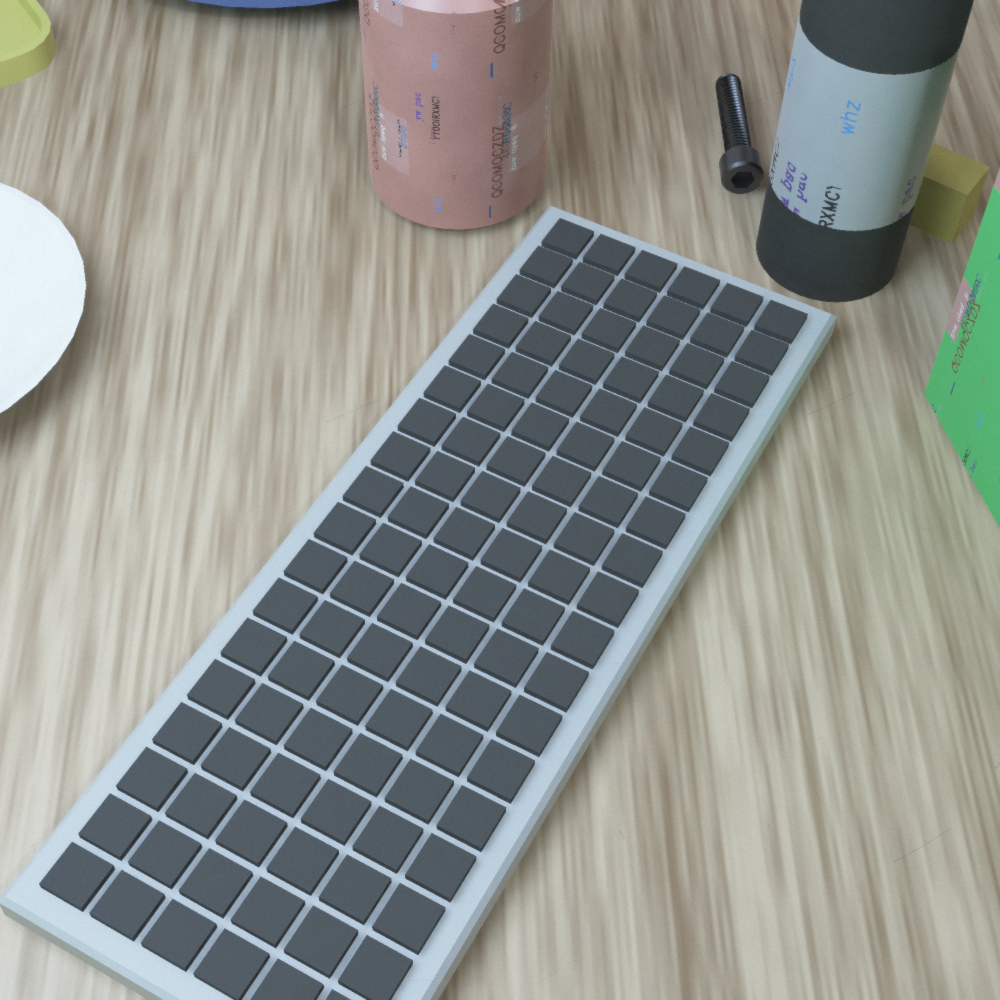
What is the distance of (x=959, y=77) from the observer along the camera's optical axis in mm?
761

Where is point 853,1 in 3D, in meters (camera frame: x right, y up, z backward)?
(0.123, 0.173, -0.562)

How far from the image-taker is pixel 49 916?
0.49 meters

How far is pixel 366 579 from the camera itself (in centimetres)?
56.1

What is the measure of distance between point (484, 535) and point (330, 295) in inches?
5.90

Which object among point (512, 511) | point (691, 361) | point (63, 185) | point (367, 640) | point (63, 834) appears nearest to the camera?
point (63, 834)

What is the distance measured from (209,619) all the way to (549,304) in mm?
186

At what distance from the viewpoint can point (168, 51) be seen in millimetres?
764

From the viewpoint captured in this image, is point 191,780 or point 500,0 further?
point 500,0

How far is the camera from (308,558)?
0.57 m

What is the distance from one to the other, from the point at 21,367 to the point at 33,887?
21.7cm

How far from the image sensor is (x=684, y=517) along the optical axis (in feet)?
1.91

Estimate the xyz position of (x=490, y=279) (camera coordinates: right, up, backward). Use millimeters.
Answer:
(-4, 92, -675)

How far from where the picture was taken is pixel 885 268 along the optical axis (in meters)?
0.66

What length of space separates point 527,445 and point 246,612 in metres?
0.12

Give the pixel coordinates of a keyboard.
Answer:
(430, 639)

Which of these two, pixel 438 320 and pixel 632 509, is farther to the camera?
pixel 438 320

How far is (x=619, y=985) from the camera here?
49.2 centimetres
